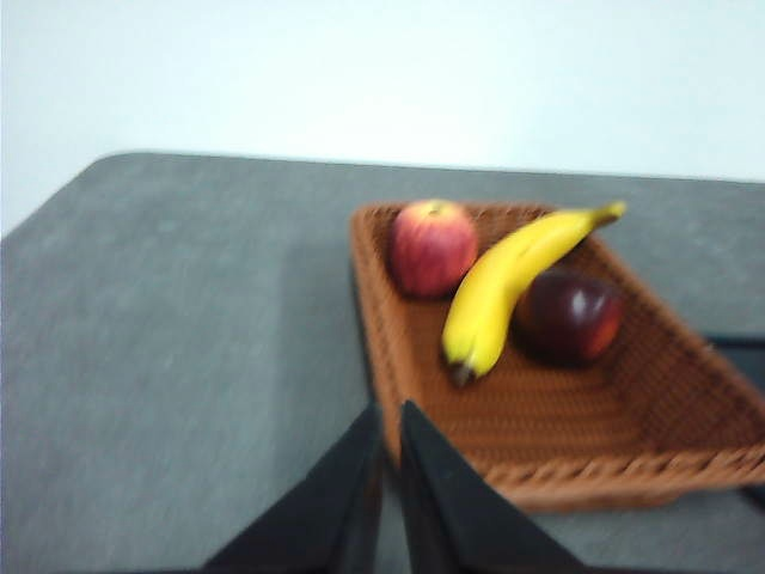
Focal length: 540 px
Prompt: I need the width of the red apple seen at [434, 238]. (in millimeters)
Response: about 66 millimetres

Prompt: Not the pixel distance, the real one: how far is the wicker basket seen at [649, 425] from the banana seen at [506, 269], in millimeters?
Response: about 139 millimetres

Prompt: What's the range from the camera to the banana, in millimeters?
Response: about 399 millimetres

